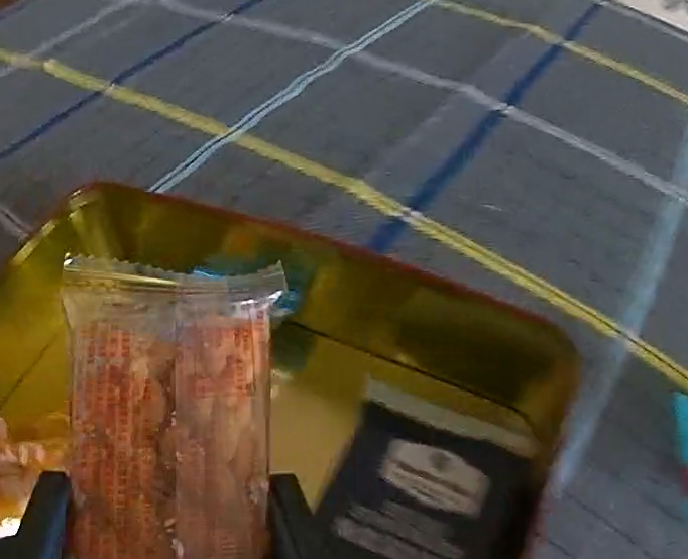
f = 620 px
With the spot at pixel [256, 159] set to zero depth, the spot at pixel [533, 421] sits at -4.4 in.
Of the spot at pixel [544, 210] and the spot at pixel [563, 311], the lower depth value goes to the spot at pixel [563, 311].
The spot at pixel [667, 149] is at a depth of 12.1 in.
